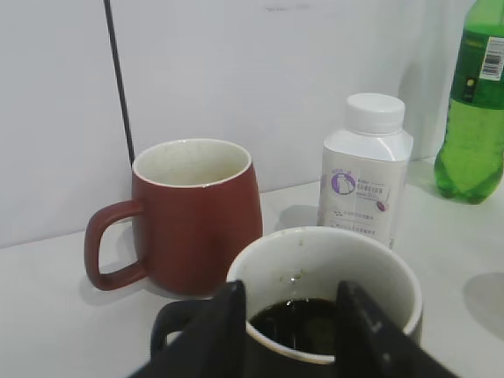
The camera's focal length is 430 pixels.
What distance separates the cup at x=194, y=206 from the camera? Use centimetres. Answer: 25.8 cm
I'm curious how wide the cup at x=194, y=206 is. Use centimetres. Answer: 10.5 cm
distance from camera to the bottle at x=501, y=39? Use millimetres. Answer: 344 mm
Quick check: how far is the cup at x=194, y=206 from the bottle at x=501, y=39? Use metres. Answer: 0.274 m
